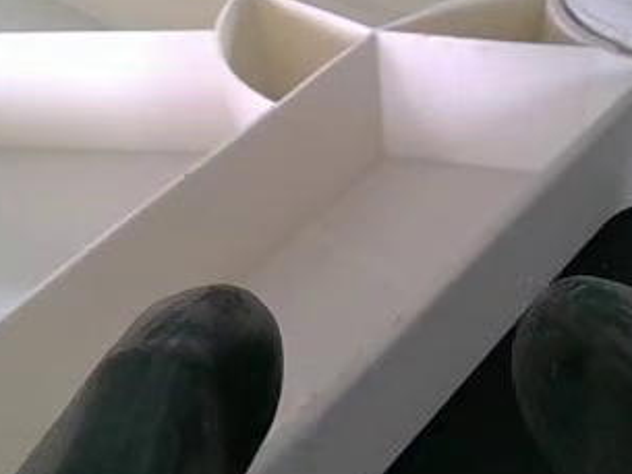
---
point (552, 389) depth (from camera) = 8.5 cm
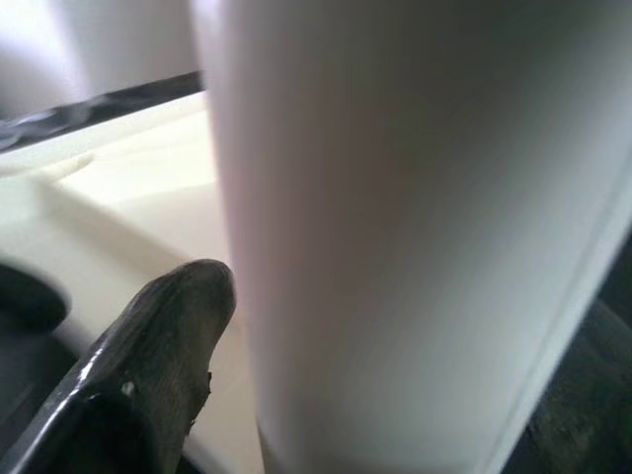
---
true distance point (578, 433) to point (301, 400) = 4.3 cm
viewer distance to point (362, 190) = 4.6 cm
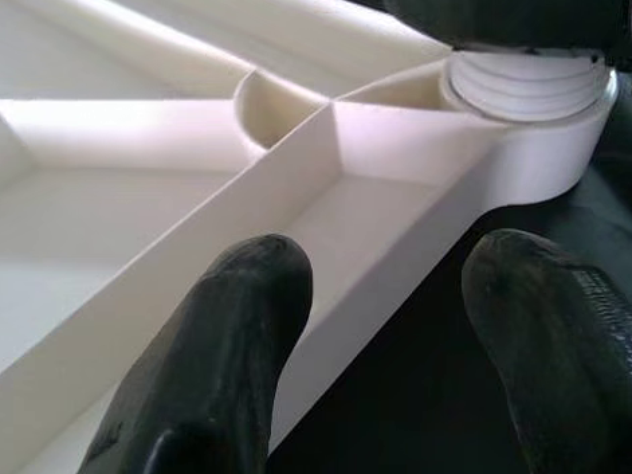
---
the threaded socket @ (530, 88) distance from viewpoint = 15.3 cm
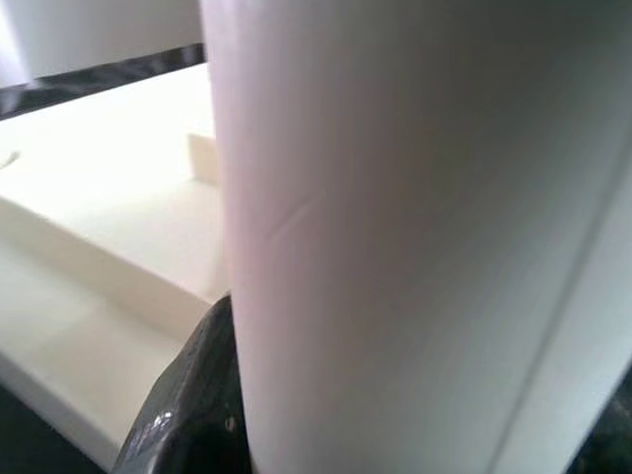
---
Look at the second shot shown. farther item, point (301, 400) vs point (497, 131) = point (301, 400)
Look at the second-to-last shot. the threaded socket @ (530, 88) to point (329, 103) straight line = 5.8 cm
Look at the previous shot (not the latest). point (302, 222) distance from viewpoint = 16.3 cm
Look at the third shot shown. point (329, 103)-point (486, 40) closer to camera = point (486, 40)
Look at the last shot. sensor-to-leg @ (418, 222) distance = 4.5 cm
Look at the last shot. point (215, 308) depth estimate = 7.3 cm
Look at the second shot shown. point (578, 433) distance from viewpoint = 6.1 cm
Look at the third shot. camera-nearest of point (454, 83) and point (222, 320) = point (222, 320)
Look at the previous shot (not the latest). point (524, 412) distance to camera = 7.7 cm
